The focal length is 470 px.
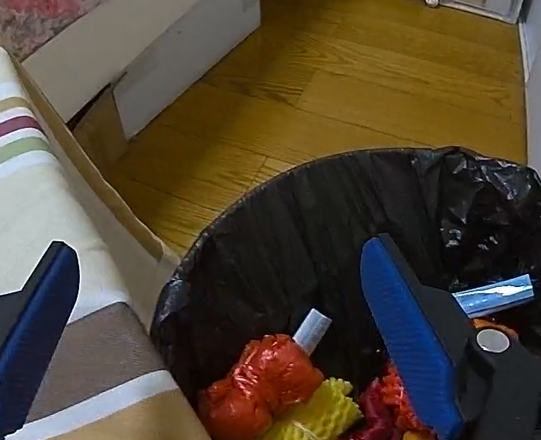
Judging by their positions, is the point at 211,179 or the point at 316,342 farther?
the point at 211,179

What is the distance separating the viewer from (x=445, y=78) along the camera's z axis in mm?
1257

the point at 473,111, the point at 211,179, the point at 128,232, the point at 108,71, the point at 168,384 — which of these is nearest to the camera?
the point at 168,384

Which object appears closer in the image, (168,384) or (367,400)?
(168,384)

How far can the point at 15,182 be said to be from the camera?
18.9cm

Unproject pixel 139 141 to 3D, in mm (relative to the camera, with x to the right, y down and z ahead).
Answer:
(-317, -185, 1090)

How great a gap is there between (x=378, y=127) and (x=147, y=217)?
599 mm

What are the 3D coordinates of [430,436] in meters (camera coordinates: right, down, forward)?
(0.099, 0.136, 0.254)

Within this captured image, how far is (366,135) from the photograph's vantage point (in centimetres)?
111.6

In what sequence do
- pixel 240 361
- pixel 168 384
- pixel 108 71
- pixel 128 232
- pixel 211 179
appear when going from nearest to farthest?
pixel 168 384 → pixel 240 361 → pixel 128 232 → pixel 108 71 → pixel 211 179

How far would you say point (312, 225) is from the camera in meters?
0.29

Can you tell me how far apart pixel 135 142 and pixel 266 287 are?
2.943ft

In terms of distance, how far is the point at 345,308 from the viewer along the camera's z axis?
11.74 inches

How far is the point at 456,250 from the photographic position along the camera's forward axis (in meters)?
0.30

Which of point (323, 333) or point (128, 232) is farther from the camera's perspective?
point (128, 232)

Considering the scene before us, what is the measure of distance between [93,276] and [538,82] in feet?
4.13

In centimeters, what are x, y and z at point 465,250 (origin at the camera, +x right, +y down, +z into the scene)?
(13.5, 2.5, 30.5)

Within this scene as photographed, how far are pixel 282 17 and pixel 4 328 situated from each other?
5.029 ft

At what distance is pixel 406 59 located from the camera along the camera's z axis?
4.305ft

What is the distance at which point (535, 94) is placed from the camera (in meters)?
1.09

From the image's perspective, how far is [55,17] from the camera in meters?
0.65

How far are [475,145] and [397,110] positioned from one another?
231 millimetres

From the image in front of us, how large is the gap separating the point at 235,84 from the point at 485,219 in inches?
40.70
